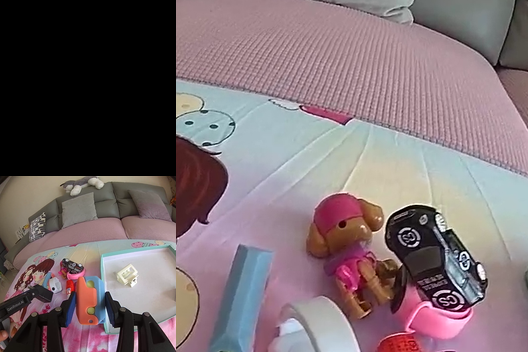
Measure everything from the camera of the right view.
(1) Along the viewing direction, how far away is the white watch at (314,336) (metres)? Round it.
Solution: 0.16
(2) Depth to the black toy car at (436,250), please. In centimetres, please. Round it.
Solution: 21
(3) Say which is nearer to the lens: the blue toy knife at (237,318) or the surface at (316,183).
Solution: blue toy knife at (237,318)
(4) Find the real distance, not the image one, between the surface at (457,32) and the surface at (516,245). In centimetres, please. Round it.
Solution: 70
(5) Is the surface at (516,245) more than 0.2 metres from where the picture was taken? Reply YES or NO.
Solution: YES.
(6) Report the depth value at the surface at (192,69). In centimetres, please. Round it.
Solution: 45
